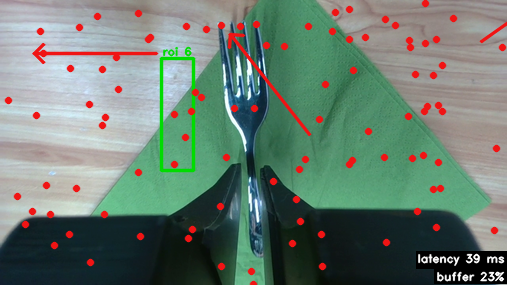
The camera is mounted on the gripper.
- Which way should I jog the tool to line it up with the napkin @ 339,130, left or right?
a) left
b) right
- b
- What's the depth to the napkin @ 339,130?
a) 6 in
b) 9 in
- a
